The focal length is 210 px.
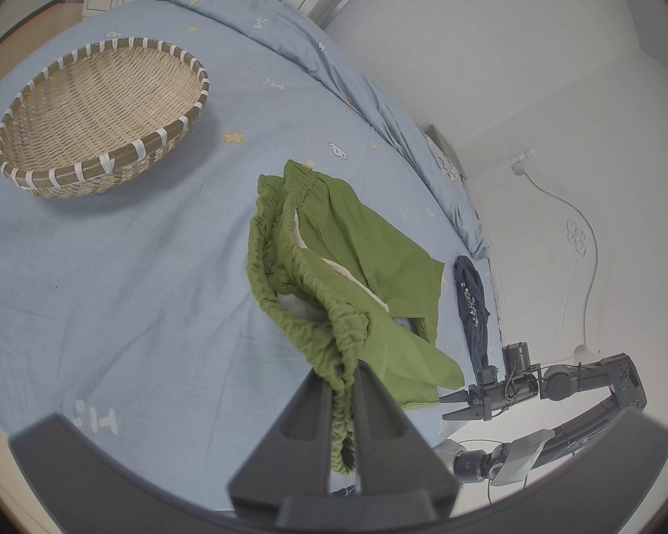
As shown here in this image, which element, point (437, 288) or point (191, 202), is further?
point (437, 288)

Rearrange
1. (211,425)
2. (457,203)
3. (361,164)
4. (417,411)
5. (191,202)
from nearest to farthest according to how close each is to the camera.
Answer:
(211,425) < (191,202) < (417,411) < (361,164) < (457,203)

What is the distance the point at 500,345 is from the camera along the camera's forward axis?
33.78 inches

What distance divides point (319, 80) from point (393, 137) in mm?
310

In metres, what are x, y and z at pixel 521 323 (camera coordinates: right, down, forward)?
(0.991, 0.318, 0.854)

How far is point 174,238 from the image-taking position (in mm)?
192

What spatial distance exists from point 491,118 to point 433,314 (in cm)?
191.3

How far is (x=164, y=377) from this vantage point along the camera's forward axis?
154mm

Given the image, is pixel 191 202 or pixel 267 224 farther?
pixel 191 202

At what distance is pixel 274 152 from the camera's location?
1.018ft

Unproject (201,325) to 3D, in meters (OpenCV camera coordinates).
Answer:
(-0.138, 0.063, 0.192)

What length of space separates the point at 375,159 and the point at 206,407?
619 mm

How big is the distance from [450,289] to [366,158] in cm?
45.8

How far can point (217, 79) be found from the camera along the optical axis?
267mm

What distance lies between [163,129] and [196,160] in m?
0.10

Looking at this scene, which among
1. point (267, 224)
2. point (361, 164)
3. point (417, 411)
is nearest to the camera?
point (267, 224)

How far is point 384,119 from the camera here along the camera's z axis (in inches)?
23.05

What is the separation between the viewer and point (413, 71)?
1059mm

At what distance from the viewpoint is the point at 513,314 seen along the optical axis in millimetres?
899

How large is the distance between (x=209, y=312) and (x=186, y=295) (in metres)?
0.03

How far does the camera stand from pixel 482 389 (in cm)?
33.0

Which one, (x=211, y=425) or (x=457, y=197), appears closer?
(x=211, y=425)

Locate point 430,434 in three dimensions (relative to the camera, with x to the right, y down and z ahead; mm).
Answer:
(211, 377, 363)
